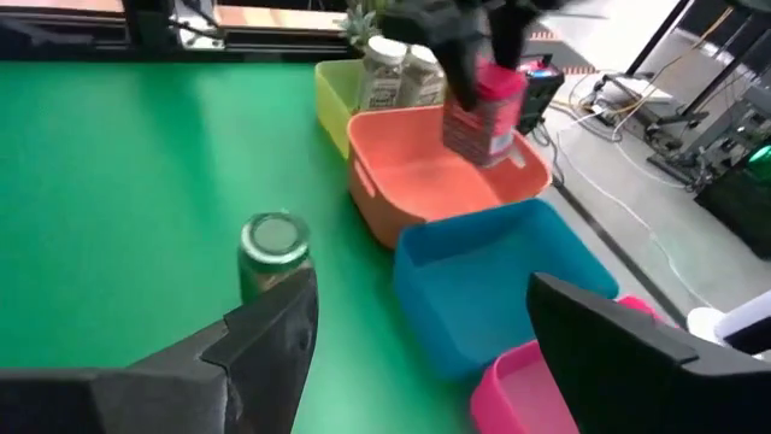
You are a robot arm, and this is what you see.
Gripper needs to face the jar at pixel <383, 52>. What's the shift across and up/down? Use cm.
=> Left by 2.1 cm; up by 7.8 cm
how far to the orange tray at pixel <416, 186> from the fingertips
Use cm.
=> 37.1 cm
How far forward until the jaws are level with the jar at pixel <383, 52>? Use cm.
=> 41.2 cm
